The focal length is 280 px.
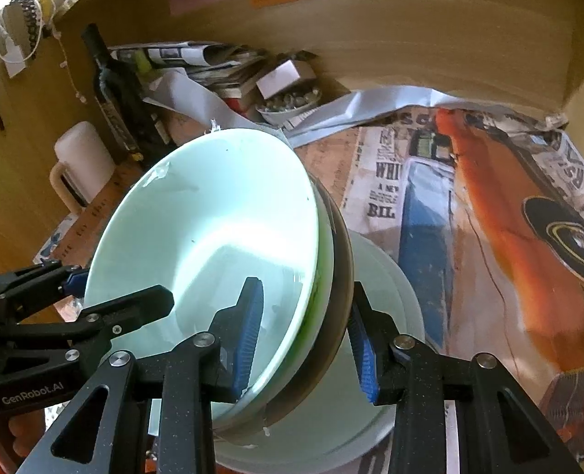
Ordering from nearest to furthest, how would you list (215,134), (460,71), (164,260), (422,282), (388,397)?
1. (388,397)
2. (215,134)
3. (164,260)
4. (422,282)
5. (460,71)

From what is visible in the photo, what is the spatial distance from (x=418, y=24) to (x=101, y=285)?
46.6 centimetres

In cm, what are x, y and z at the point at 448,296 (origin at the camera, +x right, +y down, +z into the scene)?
(12.2, 4.8, 19.4)

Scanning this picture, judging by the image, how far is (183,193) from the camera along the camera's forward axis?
0.164 meters

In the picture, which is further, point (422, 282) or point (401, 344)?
point (422, 282)

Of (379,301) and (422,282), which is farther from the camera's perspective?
(422,282)

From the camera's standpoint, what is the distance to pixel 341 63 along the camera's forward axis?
38.8 cm

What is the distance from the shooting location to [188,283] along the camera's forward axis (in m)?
0.167

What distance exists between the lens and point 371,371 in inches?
2.87

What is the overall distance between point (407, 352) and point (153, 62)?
0.496m

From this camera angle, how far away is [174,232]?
171 mm

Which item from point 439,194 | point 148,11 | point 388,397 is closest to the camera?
point 388,397

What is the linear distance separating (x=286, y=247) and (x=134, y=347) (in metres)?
0.105

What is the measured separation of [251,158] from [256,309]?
76 millimetres

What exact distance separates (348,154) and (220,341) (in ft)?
1.022

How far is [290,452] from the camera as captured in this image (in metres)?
0.131

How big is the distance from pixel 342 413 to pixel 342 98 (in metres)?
0.386

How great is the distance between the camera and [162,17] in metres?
0.395

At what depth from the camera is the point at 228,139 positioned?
0.139 meters

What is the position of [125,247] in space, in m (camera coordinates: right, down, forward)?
(-0.105, 0.008, 0.157)

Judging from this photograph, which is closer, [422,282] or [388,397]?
[388,397]

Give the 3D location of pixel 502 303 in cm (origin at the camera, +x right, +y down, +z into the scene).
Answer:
(16.3, 5.5, 17.1)

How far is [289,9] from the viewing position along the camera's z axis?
339mm
